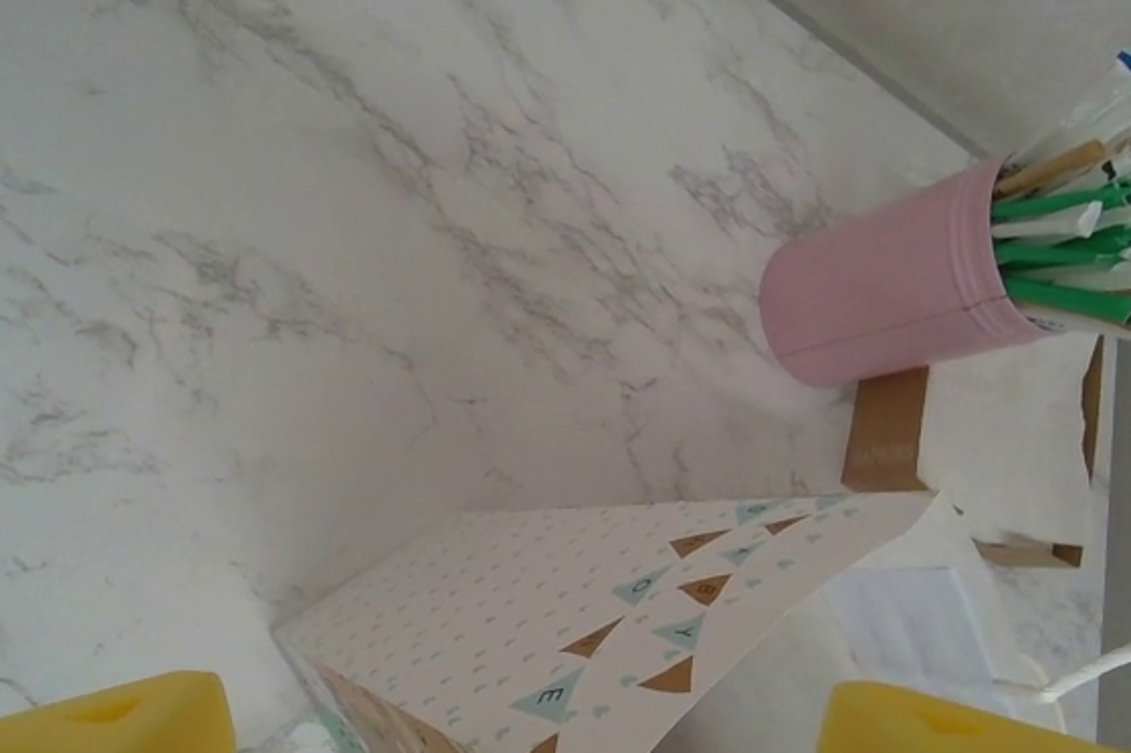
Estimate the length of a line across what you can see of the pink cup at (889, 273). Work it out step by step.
Real size ≈ 9.5 cm
Opposite edges: (874, 213), (914, 365)
Size in the image = √((914 − 874)² + (365 − 213)²) = 157 px
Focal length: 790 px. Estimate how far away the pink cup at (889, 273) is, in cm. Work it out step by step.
Distance = focal length × real size ÷ size in the image = 790 × 9.5 ÷ 157 = 47.8 cm
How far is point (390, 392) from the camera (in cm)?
40.0
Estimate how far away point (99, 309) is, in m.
0.339
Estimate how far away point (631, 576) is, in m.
0.202
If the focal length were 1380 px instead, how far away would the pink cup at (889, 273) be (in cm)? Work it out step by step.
Distance = focal length × real size ÷ size in the image = 1380 × 9.5 ÷ 157 = 83.5 cm
